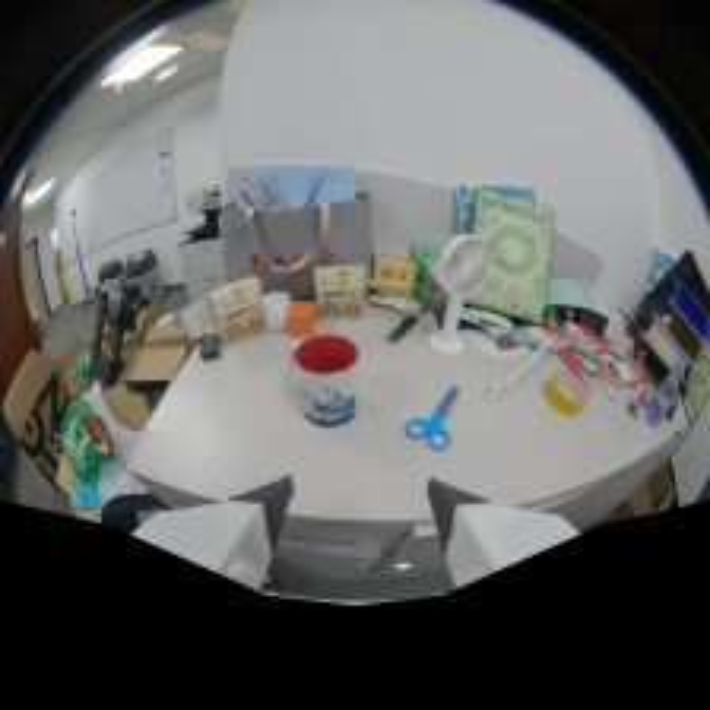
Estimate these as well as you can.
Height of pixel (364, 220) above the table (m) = 0.20
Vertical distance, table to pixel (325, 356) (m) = 0.06
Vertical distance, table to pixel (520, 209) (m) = 0.27
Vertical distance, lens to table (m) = 0.29
